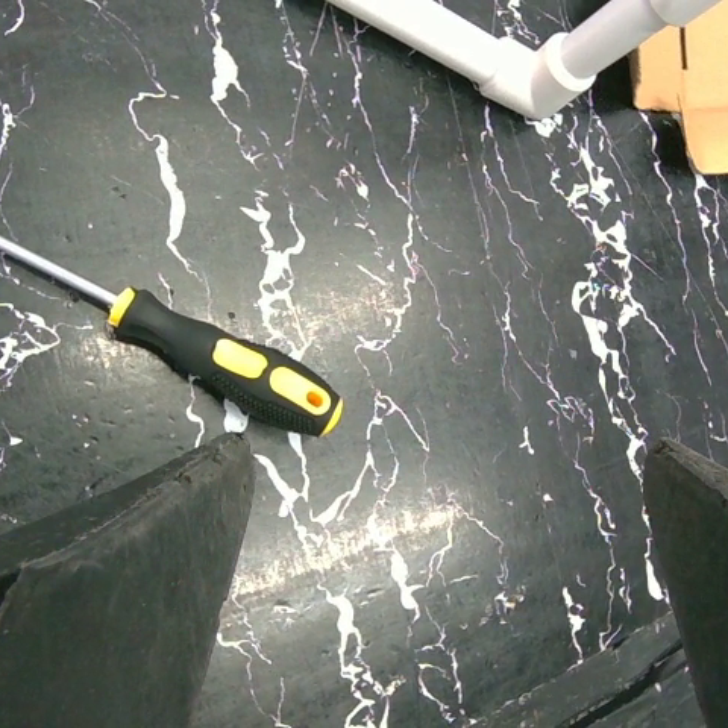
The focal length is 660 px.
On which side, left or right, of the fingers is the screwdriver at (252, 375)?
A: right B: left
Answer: B
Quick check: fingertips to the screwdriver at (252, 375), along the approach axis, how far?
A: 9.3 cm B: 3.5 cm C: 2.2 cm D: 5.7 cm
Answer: A
